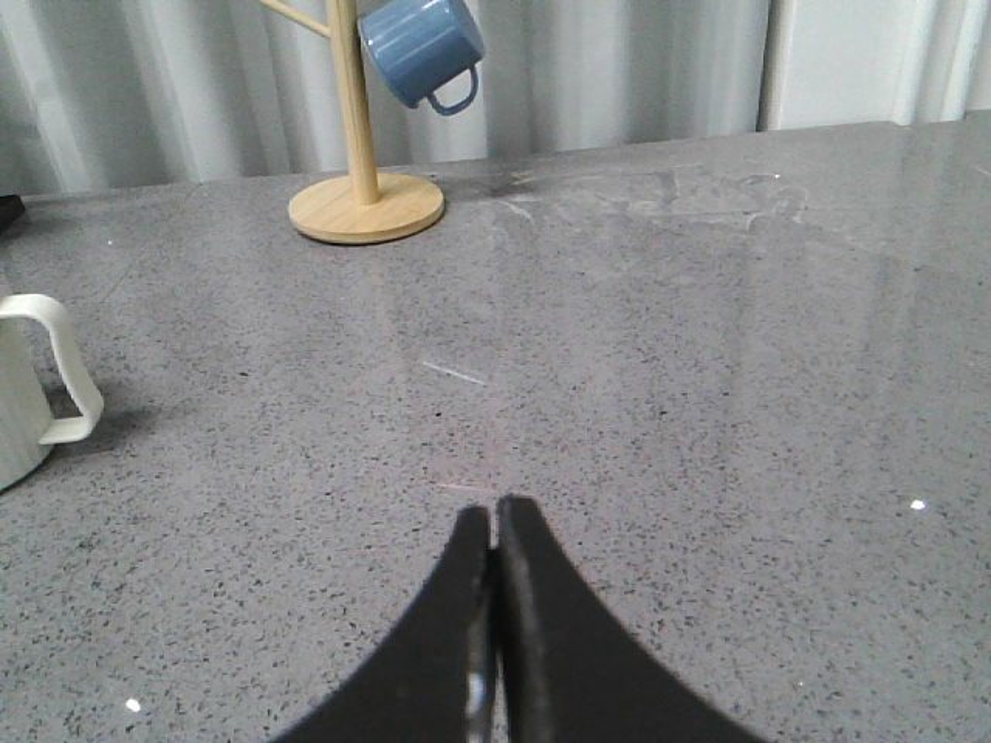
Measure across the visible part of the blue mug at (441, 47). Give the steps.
Real span ≈ 7.8 cm
Edge pixels: (383, 77), (477, 30)
Span in pixels = √((477 - 383)² + (77 - 30)²) = 105 px
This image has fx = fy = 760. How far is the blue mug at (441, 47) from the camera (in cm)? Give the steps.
Depth = focal length · real span / span in pixels = 760 · 7.8 / 105 = 56.5 cm
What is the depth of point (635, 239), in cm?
55.9
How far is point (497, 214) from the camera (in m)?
0.62
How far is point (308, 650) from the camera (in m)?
0.28
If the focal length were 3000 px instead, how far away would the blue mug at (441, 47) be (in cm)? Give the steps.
Depth = focal length · real span / span in pixels = 3000 · 7.8 / 105 = 222.9 cm
